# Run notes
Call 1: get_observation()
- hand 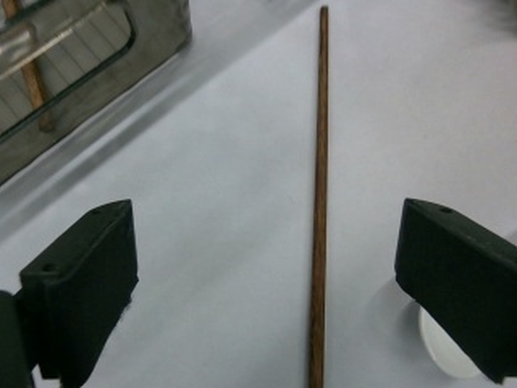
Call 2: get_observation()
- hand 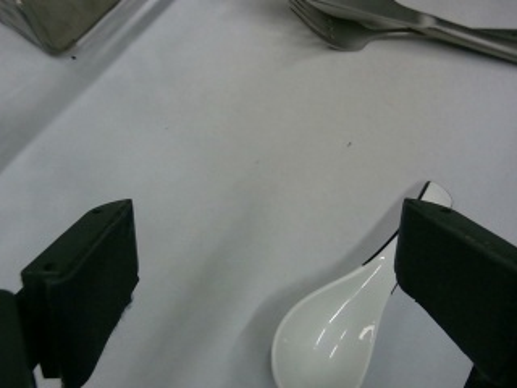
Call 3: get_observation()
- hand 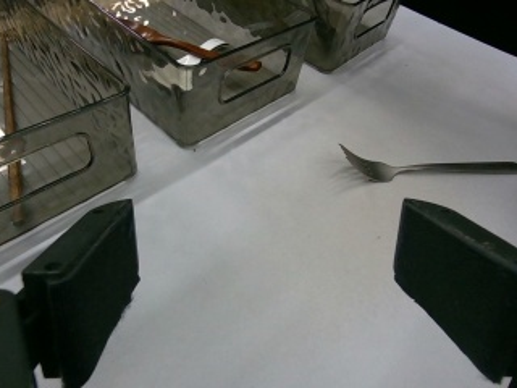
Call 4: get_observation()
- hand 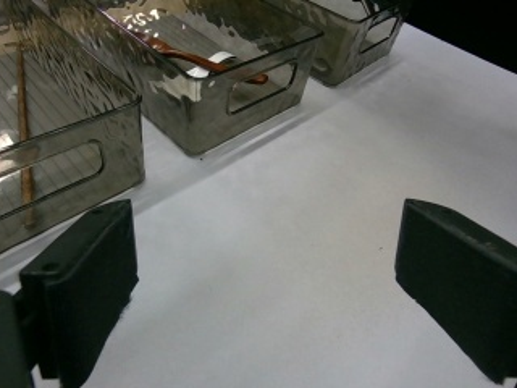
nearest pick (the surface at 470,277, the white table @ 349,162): surface at 470,277
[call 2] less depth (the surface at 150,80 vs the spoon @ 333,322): spoon @ 333,322
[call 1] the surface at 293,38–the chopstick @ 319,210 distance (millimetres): 98
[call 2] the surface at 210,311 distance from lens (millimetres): 163
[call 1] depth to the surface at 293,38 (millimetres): 198
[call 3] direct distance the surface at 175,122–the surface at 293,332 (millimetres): 176
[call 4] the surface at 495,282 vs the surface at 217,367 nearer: surface at 495,282
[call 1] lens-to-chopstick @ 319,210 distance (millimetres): 182
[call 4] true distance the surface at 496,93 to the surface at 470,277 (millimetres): 492
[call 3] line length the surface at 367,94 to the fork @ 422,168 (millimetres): 111
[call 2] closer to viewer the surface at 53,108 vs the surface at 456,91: surface at 53,108
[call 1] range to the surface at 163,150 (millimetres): 181
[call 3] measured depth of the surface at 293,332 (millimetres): 211
